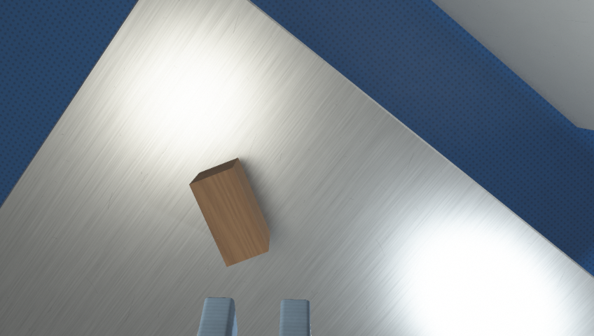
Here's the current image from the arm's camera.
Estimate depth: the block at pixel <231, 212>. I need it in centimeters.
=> 42.4
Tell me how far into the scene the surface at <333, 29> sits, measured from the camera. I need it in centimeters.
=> 110.7
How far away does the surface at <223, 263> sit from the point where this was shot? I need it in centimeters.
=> 49.0
